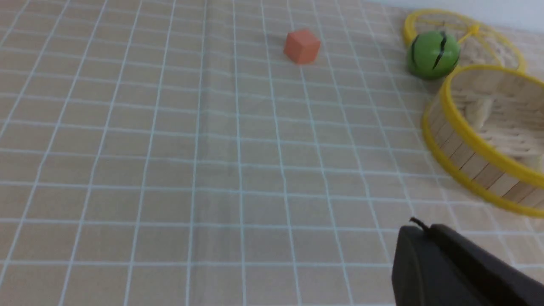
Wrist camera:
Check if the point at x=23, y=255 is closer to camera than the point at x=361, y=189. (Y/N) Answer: Y.
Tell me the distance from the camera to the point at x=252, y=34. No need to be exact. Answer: 60 cm.
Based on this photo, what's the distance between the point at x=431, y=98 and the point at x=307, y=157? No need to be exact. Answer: 25 cm.
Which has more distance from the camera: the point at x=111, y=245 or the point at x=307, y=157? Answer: The point at x=307, y=157.
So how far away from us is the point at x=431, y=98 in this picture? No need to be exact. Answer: 57 cm.
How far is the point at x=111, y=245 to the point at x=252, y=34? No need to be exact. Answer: 39 cm.
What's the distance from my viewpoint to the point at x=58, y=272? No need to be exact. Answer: 31 cm.
